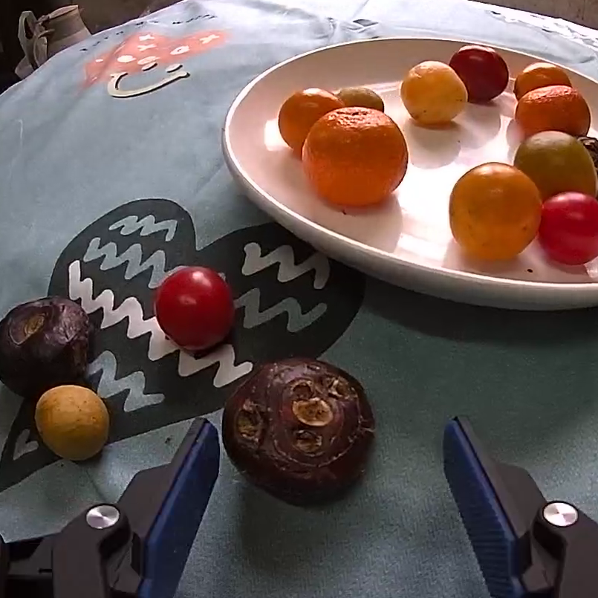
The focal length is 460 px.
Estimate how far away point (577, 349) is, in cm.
14.8
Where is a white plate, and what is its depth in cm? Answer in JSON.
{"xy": [400, 239], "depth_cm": 18.5}
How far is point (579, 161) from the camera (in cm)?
17.0
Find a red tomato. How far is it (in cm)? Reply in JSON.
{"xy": [193, 299], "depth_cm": 15.1}
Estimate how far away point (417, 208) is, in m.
0.199
